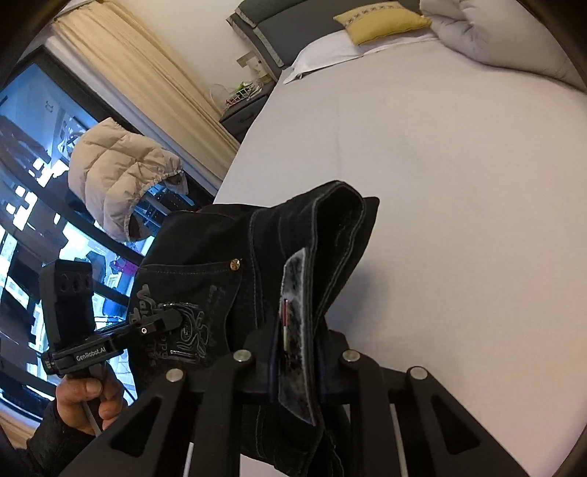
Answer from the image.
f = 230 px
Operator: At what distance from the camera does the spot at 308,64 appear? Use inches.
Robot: 33.9 inches
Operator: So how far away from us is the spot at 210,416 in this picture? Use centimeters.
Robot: 4.8 centimeters
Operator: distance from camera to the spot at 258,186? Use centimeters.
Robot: 47.1 centimeters
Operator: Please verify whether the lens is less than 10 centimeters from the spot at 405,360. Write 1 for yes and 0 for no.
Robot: 0
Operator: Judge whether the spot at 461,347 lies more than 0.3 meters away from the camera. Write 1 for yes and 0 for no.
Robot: 0
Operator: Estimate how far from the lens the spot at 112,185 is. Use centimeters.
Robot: 71.6 centimeters
